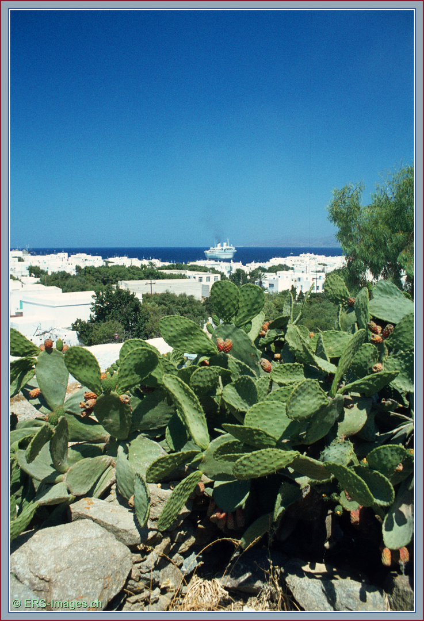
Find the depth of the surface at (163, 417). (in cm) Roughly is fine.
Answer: 237
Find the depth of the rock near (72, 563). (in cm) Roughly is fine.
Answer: 192
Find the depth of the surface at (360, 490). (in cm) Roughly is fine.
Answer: 176
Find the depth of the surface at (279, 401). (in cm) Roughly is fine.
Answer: 203
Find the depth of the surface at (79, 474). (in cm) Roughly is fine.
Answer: 226
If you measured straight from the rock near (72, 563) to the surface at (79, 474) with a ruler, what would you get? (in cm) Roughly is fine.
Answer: 43
